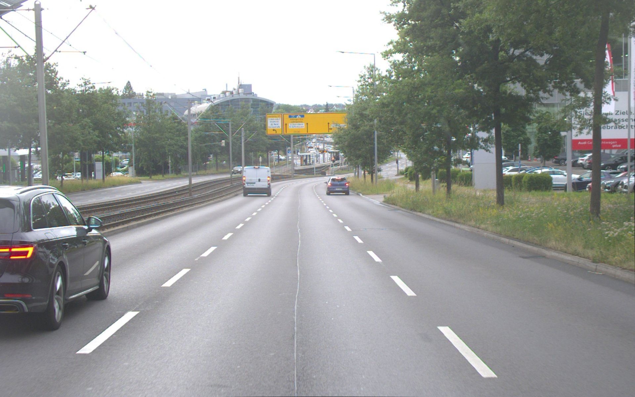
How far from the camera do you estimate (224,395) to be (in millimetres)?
7947

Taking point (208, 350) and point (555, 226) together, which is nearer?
point (208, 350)

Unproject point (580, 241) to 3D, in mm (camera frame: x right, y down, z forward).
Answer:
(5195, 919, 22221)

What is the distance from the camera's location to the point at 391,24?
36518 millimetres

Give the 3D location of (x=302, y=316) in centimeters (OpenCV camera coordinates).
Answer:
(-14, 133, 1247)

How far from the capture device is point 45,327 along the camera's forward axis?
10.3 meters

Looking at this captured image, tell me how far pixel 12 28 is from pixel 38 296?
2978cm

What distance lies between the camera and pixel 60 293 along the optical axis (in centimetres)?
1095

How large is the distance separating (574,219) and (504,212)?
6.72 metres

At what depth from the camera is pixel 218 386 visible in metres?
8.27

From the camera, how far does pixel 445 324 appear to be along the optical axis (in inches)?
467

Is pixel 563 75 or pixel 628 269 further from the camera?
pixel 563 75

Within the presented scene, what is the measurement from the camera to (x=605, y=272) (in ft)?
59.4

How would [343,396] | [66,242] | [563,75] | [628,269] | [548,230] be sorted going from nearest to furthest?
[343,396]
[66,242]
[628,269]
[548,230]
[563,75]

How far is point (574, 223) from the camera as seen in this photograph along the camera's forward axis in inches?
992

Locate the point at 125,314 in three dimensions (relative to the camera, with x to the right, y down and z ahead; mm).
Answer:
(-2097, 1320, 12536)

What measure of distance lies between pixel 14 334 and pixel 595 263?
36.8ft

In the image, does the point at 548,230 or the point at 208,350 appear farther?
the point at 548,230

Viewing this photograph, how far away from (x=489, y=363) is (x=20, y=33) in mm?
31500

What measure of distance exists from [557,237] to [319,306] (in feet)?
35.3

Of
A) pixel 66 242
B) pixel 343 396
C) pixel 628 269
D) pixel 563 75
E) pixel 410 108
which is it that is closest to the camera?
pixel 343 396

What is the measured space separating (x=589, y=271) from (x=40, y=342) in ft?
34.7

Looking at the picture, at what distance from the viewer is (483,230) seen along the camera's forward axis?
30800 millimetres
